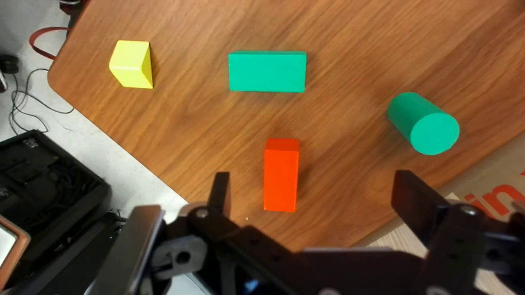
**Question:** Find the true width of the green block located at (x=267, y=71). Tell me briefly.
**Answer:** Just about 0.033 m.

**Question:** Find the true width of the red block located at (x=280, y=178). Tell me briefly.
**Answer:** Just about 0.030 m.

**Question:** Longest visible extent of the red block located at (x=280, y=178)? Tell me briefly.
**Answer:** Around 0.069 m, longest side.

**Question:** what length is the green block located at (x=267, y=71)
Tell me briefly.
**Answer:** 0.063 m, roughly.

